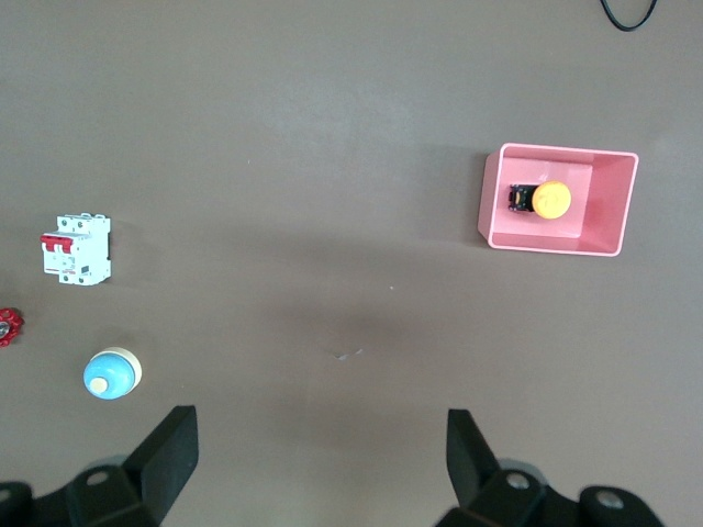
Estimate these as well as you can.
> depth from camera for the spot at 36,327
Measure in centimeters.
53.8 centimeters
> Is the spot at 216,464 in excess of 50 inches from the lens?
nope
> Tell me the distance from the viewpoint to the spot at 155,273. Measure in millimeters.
525 millimeters
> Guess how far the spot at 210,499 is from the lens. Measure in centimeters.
59.2 centimeters
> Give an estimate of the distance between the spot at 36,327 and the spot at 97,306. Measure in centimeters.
8.6 centimeters
